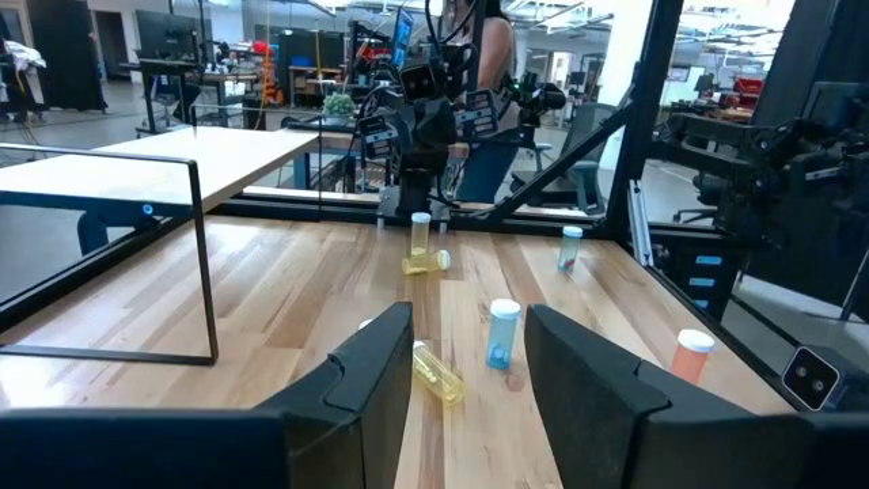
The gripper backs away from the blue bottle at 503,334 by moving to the left.
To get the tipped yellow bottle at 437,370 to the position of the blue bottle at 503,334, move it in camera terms 2.3 inches right, 1.2 inches up and 0.3 inches forward.
